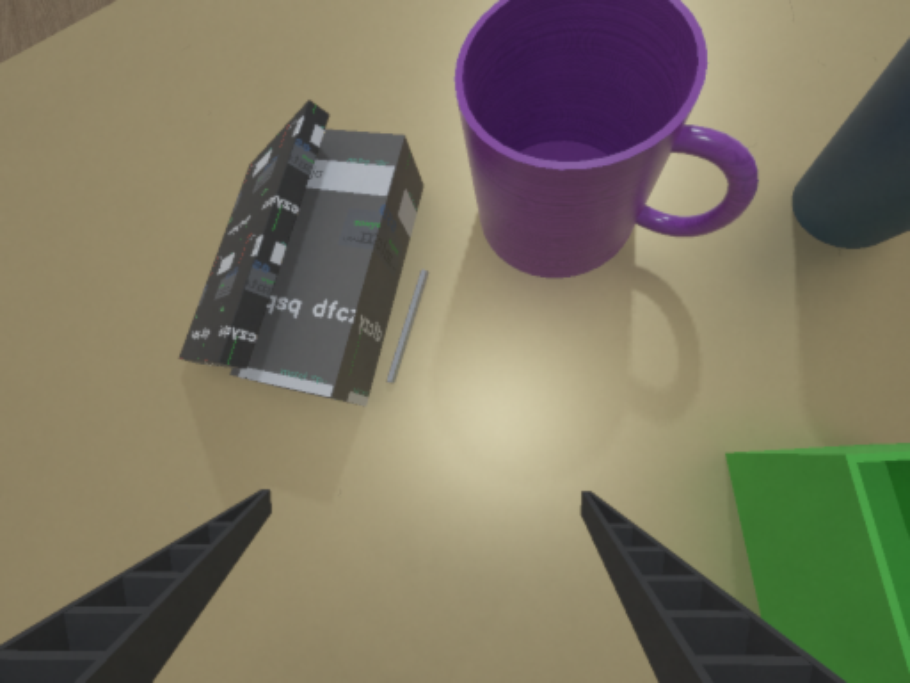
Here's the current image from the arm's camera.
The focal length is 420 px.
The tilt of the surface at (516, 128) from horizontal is 90 deg.
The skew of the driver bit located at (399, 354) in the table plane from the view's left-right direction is 74 deg.
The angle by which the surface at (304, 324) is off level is 0 deg.
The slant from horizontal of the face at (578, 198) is 90 deg.
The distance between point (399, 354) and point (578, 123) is 16.3cm.
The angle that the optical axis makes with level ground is 73 deg.
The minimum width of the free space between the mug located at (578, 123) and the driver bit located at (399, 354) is 3.8cm.
